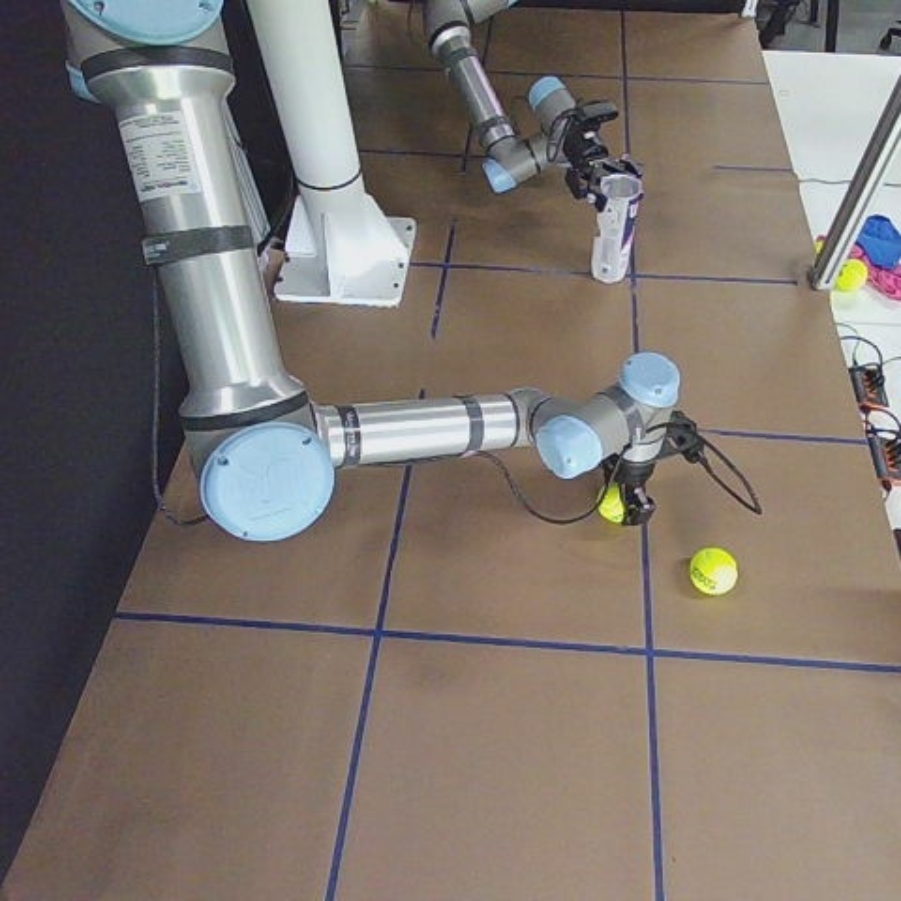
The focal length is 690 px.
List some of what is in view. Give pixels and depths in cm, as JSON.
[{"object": "yellow tennis ball", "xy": [714, 569], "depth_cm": 101.8}, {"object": "blue cloth", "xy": [879, 237], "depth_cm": 168.1}, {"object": "yellow ball on desk", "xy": [855, 274], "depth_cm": 154.8}]
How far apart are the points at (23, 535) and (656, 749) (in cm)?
91.0
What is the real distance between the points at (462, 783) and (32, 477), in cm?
72.1
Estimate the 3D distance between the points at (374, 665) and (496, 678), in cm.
17.7
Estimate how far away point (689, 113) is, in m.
1.85
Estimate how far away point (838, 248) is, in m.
1.34
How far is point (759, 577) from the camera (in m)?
1.08
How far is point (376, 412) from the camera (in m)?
0.84
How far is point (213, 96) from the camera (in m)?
0.57
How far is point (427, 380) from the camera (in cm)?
130.5
